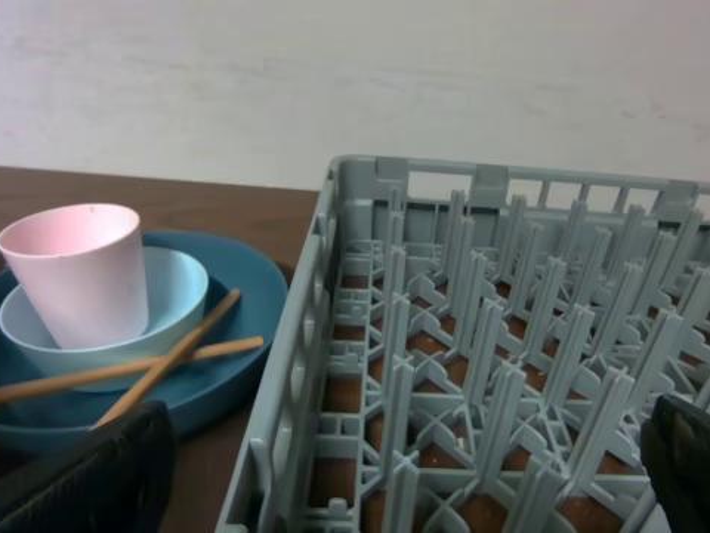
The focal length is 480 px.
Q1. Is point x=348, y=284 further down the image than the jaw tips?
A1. no

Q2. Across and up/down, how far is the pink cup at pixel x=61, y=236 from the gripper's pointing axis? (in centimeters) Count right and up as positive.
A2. (-22.7, -4.3)

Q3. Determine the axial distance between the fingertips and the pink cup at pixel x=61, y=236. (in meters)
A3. 0.222

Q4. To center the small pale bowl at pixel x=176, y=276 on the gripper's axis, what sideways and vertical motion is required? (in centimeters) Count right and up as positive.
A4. (-17.0, -8.6)

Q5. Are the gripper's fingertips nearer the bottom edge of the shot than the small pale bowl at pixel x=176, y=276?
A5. yes

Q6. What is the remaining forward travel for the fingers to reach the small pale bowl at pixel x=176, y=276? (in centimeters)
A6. 25.0

